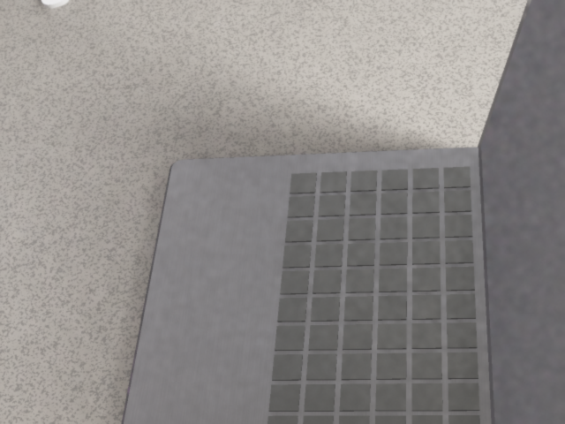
Tell me if the spot at [114, 360] is nearer to the camera than 90 centimetres.

Yep.

Give me the range from the camera to the spot at [220, 91]. Roughly is fine.

76 centimetres.

How far away does the spot at [364, 196] sit from the point where this was shot? Roughly is fine.

67 centimetres.

If I drew a straight line from the spot at [534, 350] to the spot at [470, 206], how long would it be? Roughly is fine.

17 centimetres.

